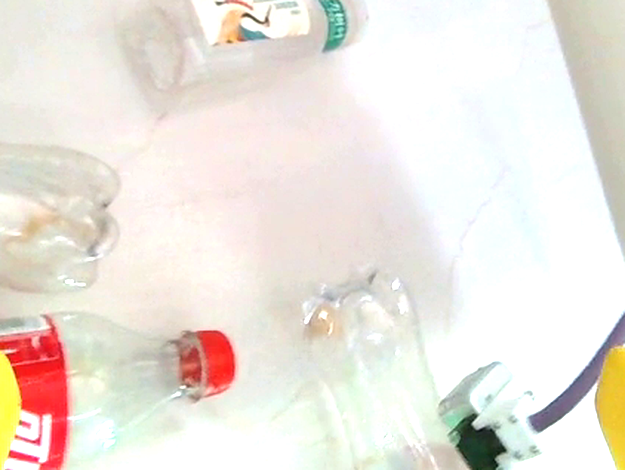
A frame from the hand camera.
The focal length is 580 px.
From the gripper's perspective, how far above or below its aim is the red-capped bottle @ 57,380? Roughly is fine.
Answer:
Down by 90 millimetres.
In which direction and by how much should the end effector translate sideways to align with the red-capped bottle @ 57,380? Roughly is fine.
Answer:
Left by 89 millimetres.
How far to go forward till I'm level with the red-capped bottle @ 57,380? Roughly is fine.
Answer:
~86 millimetres.
